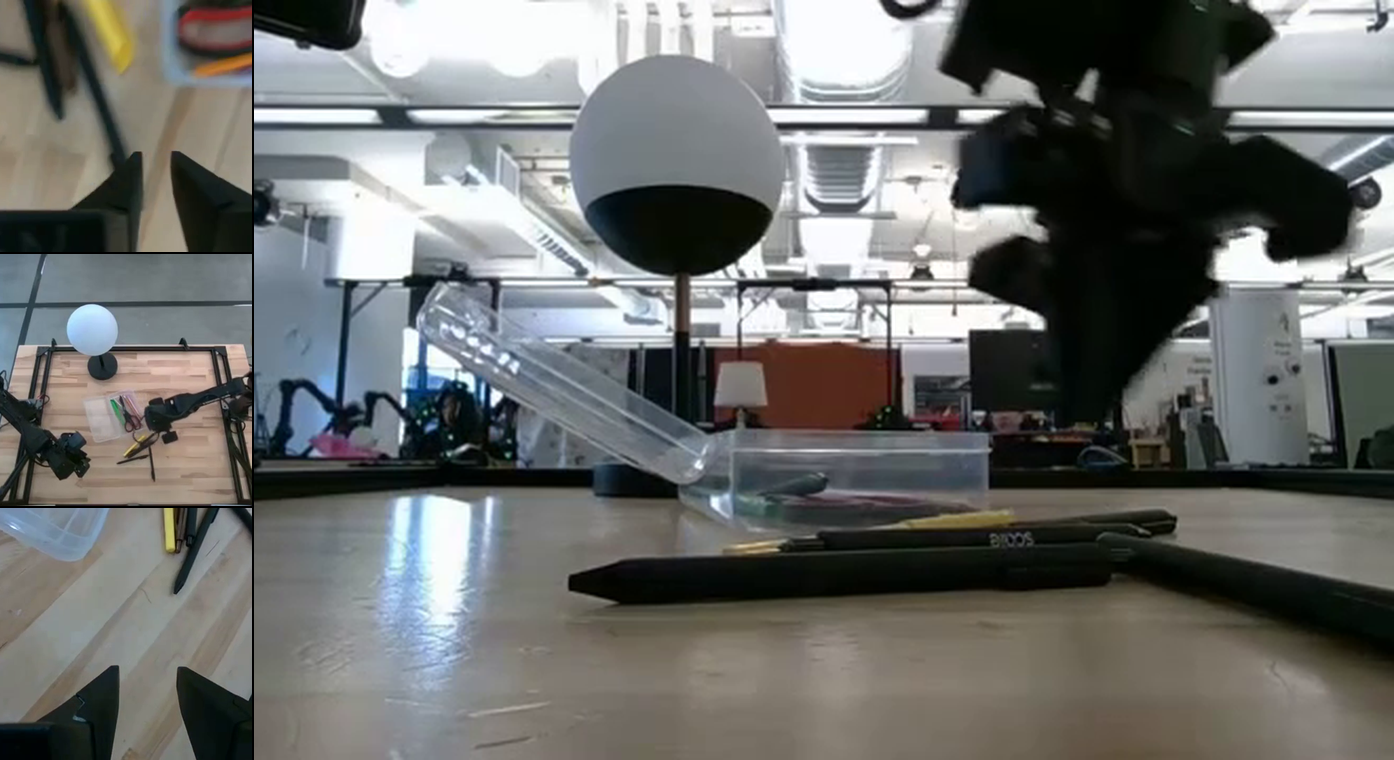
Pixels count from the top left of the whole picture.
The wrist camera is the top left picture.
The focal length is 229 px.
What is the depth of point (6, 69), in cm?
14.6
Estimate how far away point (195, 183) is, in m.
0.075
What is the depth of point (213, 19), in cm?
14.7
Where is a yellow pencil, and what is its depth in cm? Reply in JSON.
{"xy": [109, 31], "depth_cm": 14.4}
